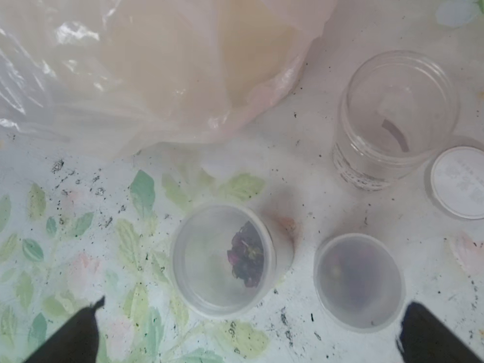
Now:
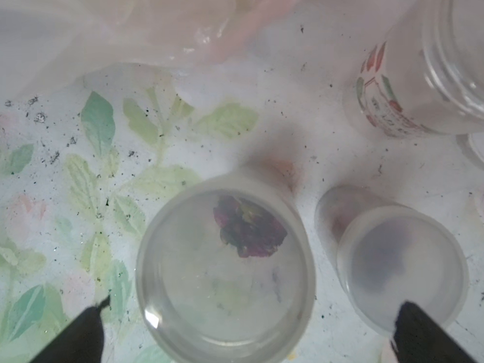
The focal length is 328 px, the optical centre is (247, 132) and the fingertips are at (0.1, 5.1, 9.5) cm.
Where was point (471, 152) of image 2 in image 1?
[438, 202]
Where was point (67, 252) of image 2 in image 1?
[113, 301]
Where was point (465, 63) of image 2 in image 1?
[364, 130]
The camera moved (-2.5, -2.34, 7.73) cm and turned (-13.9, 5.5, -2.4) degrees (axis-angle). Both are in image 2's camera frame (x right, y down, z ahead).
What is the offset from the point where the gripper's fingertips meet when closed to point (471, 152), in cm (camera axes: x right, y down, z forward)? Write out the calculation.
Same point in image 1: (438, 202)
Lens distortion: small
Without the rotation = (438, 202) rotated by (13.9, -5.5, 2.4) degrees = (393, 127)
Disparity in x = 393 - 471 = -78 px
Pixels from centre = 393 - 247 = 146 px
Depth = (focal length × move right - pixels from centre × move ahead) / disparity = (328 × (-2.5) - 146 × 7.73) / (-78) = (-820 - 1128.58) / (-78) = -1948.58 / (-78) = 25.0 cm
Right of the camera = (x - centre x) × depth / focal length = (471 - 247) × 25.0 / 328 = 17.1 cm
Down from the camera = (y - centre y) × depth / focal length = (152 - 132) × 25.0 / 328 = 1.5 cm
Offset = (right, down, depth) - fingertips = (17.1, 1.5, 25.0) - (0.1, 5.1, 9.5) = (17.0, -3.6, 15.5) cm
Would the fingertips close on that exact spot? no
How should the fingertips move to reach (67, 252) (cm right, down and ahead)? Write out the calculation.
Same point in image 1: (113, 301)
Lens distortion: small, but non-square pixels can throw off triangulation
Depth ≈ 28.6 cm
Right of the camera ≈ -15.7 cm
Down from the camera ≈ 9.7 cm
Offset = (right, down, depth) - fingertips = (-15.7, 9.7, 28.6) - (0.1, 5.1, 9.5) = (-15.8, 4.6, 19.1) cm
Would the fingertips close on that exact spot? no
